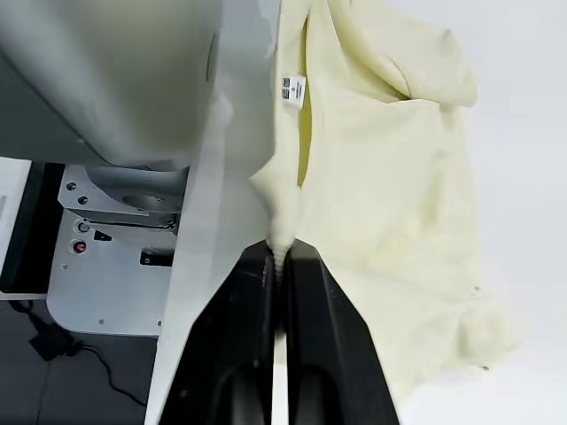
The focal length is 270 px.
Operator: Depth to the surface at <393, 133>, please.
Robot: Around 23.6 cm
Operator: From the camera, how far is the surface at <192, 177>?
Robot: Around 20.3 cm
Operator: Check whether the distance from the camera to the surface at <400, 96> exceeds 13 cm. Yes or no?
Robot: Yes
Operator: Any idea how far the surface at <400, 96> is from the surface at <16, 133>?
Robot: Around 26.4 cm
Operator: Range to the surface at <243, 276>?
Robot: Around 7.0 cm
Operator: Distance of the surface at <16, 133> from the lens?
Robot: Around 8.7 cm
